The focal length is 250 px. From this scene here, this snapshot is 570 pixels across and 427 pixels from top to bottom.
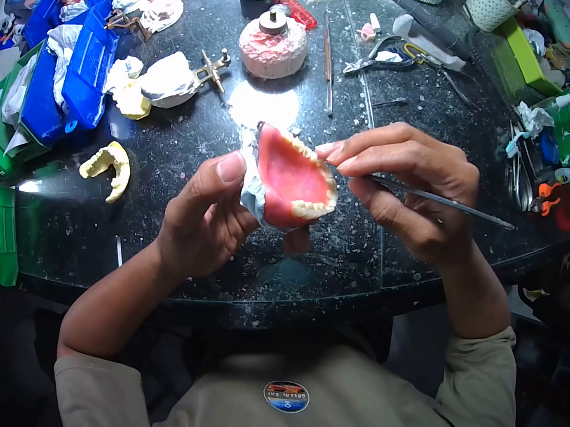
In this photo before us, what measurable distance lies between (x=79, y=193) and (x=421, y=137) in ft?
1.209

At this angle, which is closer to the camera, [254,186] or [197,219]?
[254,186]

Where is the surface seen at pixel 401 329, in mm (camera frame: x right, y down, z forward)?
(529, 530, 982)

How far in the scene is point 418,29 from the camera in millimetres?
263

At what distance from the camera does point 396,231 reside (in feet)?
0.460

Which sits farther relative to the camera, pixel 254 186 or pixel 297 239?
pixel 297 239

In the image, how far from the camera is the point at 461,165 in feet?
0.395

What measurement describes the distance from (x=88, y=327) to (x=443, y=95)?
52.4 cm

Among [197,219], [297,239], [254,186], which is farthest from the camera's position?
[297,239]

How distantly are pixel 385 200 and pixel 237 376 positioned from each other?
0.864ft

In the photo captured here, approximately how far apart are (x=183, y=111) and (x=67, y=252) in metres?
0.246

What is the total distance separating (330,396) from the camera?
0.215 metres

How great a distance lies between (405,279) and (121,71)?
1.430 ft

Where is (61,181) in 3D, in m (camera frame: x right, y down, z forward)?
(-0.308, -0.040, 0.245)

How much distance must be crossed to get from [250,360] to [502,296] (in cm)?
32.2

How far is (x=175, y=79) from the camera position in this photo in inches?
8.66

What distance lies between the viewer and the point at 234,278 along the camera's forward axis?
25.6 cm

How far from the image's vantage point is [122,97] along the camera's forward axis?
0.234 m

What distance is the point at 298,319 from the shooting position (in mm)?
259

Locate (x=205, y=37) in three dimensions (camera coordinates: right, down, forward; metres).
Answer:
(-0.105, -0.233, 0.264)

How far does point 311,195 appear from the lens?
0.159 metres

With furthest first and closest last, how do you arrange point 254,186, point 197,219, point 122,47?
point 122,47, point 197,219, point 254,186

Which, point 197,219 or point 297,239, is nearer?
point 197,219
